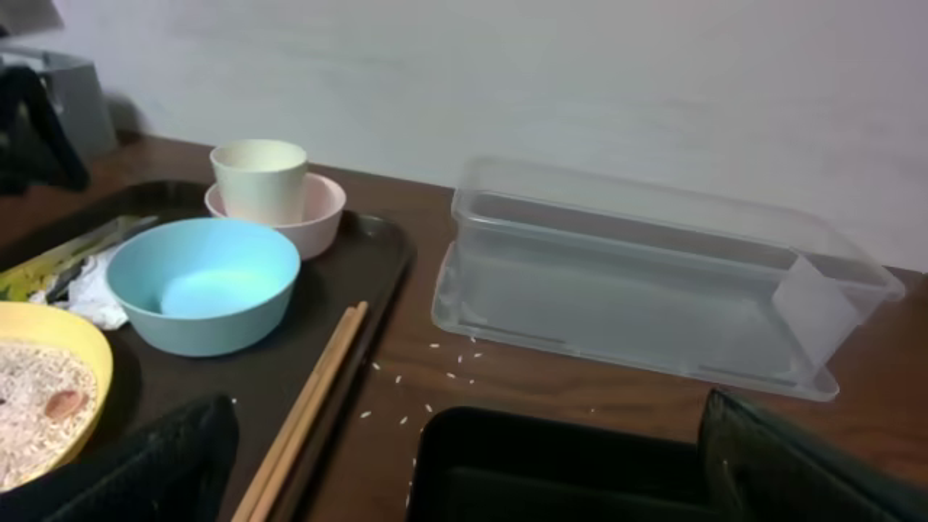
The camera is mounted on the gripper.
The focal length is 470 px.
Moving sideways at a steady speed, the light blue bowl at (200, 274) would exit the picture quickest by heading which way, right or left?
Left.
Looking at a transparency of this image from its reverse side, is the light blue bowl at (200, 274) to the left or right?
Right.
